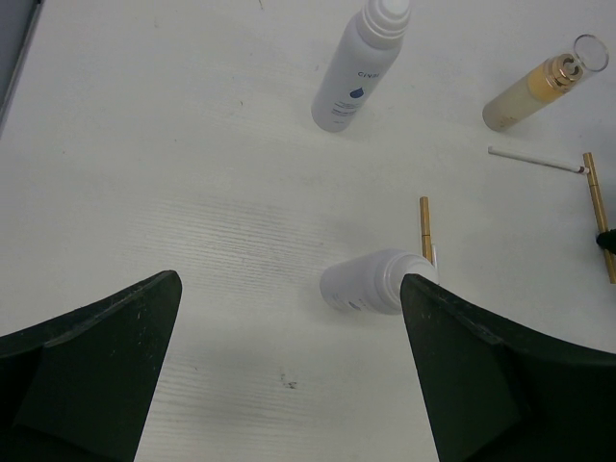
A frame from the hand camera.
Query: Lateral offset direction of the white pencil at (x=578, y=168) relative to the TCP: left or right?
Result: right
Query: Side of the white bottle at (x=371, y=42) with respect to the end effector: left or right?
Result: right
